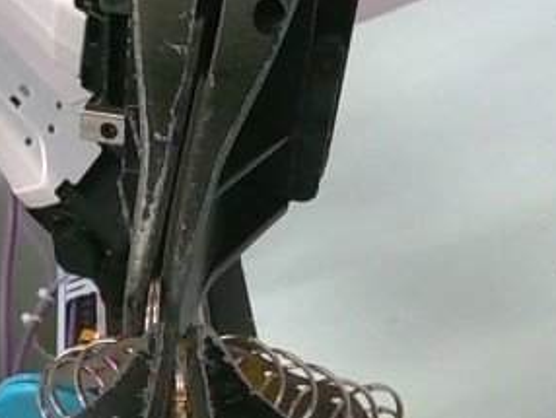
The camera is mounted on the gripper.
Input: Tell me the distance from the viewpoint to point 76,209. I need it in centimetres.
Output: Roughly 50.6 centimetres from the viewpoint.
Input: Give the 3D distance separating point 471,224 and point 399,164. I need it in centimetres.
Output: Estimated: 9.0 centimetres.
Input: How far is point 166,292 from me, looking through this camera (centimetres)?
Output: Its depth is about 17.7 centimetres.
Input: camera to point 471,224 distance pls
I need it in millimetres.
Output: The camera is 576 millimetres from point 471,224.
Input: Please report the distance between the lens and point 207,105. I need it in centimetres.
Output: I'd estimate 18.7 centimetres.
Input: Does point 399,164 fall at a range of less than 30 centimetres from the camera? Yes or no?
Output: No
